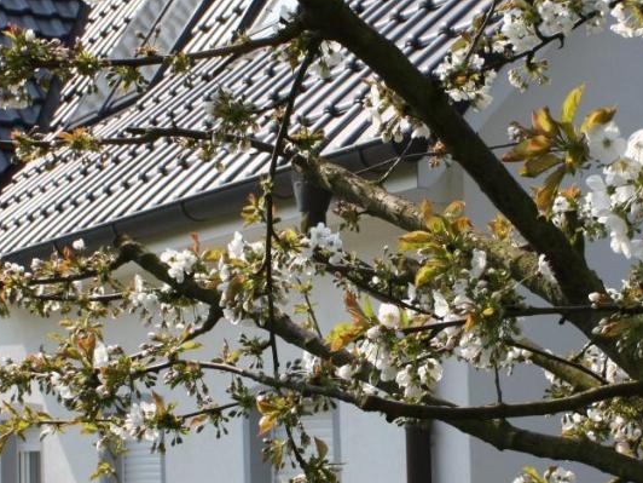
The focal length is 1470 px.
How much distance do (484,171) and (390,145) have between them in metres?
2.92

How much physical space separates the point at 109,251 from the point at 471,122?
2341 mm

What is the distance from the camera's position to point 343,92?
281 inches

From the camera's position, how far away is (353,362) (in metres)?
3.26

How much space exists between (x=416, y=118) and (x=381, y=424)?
316 cm

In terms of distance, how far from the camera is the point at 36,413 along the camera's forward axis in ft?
12.8

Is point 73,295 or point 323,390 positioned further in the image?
point 73,295

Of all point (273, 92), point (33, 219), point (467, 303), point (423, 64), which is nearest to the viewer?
point (467, 303)

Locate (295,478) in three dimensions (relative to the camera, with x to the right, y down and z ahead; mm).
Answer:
(-61, 566, 3517)

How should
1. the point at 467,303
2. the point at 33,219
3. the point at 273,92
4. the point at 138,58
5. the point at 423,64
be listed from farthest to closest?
1. the point at 33,219
2. the point at 273,92
3. the point at 423,64
4. the point at 138,58
5. the point at 467,303

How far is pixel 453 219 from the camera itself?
8.96 ft

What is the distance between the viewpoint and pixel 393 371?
9.37ft

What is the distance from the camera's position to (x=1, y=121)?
12058 mm

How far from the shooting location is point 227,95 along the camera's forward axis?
3428 mm

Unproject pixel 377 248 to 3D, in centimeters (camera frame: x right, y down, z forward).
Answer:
(24, 3, 631)

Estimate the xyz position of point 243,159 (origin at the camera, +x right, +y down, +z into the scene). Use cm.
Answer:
(-37, -39, 711)

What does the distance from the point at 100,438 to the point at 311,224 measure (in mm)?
1445

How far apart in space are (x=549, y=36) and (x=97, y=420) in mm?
1458

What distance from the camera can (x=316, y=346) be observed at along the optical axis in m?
3.47

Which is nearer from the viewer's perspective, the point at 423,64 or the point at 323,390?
the point at 323,390

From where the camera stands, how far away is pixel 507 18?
358 cm

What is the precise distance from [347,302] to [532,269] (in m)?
0.38

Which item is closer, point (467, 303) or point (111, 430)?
point (467, 303)
